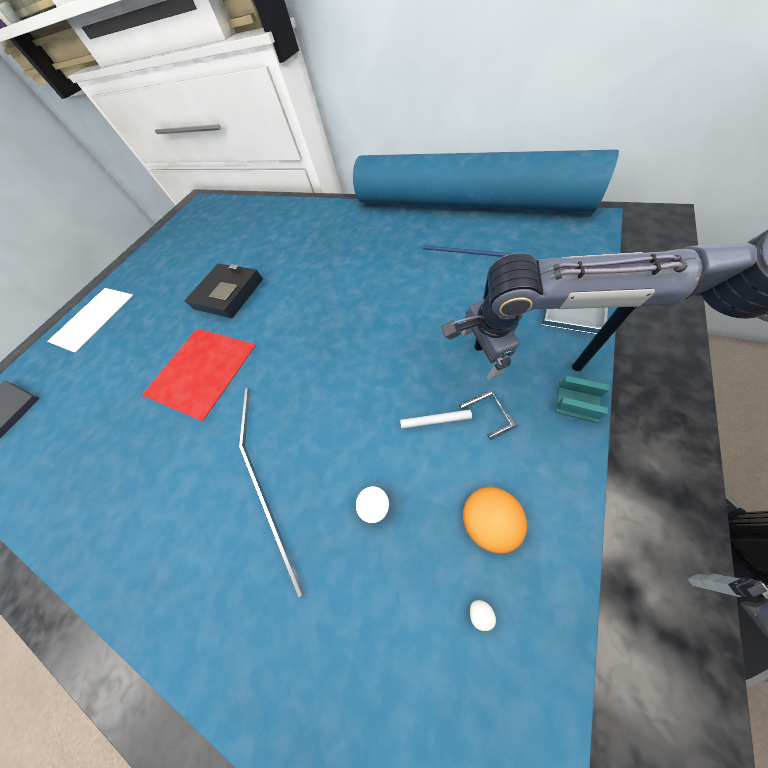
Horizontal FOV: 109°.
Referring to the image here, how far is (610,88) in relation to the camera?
89.4 cm

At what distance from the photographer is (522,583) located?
526 mm

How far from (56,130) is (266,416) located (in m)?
2.88

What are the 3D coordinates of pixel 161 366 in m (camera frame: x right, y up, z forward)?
(-0.810, 0.064, 0.993)

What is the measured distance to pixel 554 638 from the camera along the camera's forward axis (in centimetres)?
48.3

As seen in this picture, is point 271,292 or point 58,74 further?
point 58,74

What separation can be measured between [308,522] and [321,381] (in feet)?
1.26

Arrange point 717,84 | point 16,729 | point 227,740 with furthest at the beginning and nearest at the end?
point 16,729
point 717,84
point 227,740

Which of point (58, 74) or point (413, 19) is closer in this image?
point (413, 19)

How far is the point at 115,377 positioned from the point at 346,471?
985 millimetres

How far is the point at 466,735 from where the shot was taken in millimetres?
448

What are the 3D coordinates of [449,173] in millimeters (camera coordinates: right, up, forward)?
(242, 779, 1010)

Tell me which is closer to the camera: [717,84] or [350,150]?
[717,84]

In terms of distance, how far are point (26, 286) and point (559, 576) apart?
3380 millimetres

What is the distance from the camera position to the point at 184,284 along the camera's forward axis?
1217 millimetres

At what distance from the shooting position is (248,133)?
1284 millimetres

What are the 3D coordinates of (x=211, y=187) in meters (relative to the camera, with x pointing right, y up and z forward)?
(-1.045, 1.191, 1.653)

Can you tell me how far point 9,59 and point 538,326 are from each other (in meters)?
3.34

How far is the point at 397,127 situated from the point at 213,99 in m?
0.83

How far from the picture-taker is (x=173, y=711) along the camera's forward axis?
1.751ft

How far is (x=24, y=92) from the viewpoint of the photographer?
1739 mm

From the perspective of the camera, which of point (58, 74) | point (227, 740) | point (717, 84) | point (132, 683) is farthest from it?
point (58, 74)

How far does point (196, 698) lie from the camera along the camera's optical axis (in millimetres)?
532
